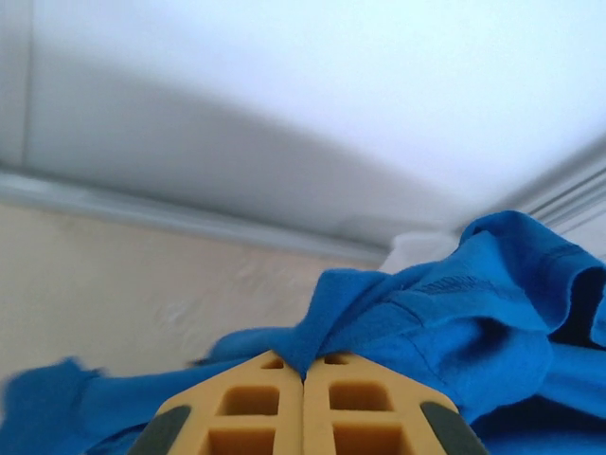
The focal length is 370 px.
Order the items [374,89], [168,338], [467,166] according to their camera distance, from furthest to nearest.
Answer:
1. [467,166]
2. [374,89]
3. [168,338]

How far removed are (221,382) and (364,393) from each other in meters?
0.028

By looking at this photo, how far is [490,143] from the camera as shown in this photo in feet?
2.217

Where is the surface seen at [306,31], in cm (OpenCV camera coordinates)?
(0.9, -23.8, 45.2)

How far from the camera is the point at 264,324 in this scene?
0.582 m

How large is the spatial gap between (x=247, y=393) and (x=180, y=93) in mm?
502

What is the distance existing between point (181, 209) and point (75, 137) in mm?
186

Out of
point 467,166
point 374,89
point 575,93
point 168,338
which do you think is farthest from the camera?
point 467,166

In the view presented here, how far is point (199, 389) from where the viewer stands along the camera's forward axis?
0.070 m

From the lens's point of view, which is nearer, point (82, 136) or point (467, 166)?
point (82, 136)

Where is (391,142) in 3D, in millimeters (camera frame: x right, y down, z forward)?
(159, -142, 635)

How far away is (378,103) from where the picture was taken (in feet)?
1.840

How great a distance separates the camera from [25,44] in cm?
42.5

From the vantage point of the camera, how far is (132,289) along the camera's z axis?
498mm

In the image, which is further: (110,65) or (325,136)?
(325,136)

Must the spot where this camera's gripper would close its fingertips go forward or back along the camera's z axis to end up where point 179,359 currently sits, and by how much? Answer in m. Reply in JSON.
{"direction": "forward", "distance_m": 0.389}

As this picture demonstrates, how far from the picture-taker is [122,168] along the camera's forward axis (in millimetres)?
602

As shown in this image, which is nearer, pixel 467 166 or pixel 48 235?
pixel 48 235

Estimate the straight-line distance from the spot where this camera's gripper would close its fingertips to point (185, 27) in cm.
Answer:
44.9

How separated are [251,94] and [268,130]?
0.071 m

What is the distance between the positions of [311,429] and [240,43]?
0.478 m

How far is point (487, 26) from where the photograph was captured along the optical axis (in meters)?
0.478

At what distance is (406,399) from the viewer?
6.4cm

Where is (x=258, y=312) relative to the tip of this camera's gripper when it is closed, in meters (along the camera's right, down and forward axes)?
(-0.066, 0.104, 0.494)

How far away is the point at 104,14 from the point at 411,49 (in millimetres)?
378

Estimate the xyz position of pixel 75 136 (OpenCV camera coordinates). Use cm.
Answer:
(-33.0, -13.0, 54.0)

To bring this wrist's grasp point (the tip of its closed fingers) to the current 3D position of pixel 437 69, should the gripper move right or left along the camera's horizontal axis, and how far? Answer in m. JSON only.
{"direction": "right", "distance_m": 0.197}
